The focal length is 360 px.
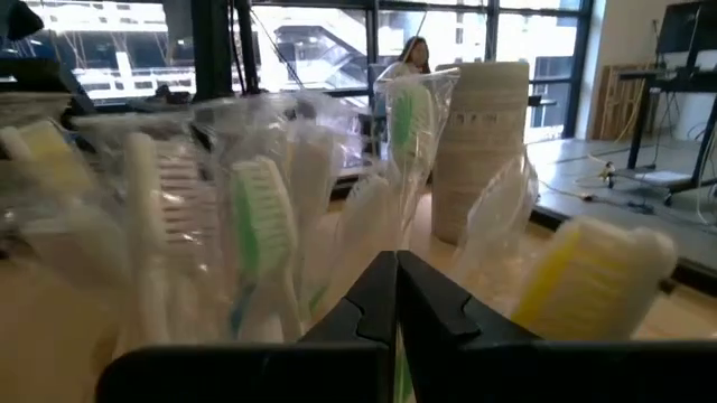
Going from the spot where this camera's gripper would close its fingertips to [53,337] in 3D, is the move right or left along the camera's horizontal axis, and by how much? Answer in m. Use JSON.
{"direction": "left", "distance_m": 0.294}

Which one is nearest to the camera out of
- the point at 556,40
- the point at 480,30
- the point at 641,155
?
the point at 641,155

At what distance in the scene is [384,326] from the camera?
62 millimetres

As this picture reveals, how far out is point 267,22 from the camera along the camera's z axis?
311.0 cm

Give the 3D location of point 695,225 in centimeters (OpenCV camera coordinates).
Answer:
(222.7, 16.8, 241.6)

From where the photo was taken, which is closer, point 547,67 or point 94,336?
point 94,336

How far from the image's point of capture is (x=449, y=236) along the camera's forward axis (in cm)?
46.8

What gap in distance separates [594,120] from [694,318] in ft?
17.113

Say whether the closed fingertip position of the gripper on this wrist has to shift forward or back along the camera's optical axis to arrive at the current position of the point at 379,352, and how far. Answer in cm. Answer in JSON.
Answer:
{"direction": "back", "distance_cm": 7.4}

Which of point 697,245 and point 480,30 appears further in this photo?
point 480,30

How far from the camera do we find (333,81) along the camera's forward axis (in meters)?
3.479

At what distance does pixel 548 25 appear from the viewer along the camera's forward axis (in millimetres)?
4299

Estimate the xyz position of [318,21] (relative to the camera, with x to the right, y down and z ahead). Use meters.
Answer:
(-0.427, -1.624, 3.260)

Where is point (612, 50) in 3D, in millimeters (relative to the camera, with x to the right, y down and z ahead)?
(3013, -1835, 4369)

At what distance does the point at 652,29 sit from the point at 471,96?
220.14 inches

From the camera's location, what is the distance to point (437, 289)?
77mm

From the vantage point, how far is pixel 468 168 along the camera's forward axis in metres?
0.418

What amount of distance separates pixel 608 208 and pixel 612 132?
2490mm

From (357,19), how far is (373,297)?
3736mm

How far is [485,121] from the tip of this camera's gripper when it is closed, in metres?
0.323

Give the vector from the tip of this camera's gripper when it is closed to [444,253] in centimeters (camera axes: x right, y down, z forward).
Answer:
(8.6, 4.6, 33.6)

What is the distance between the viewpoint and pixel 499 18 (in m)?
4.015

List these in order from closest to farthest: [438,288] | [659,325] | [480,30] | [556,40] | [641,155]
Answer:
[438,288]
[659,325]
[641,155]
[480,30]
[556,40]

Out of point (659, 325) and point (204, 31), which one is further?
point (204, 31)

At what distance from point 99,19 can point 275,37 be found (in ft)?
4.185

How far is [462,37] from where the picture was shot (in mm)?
3914

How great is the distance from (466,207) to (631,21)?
5390 millimetres
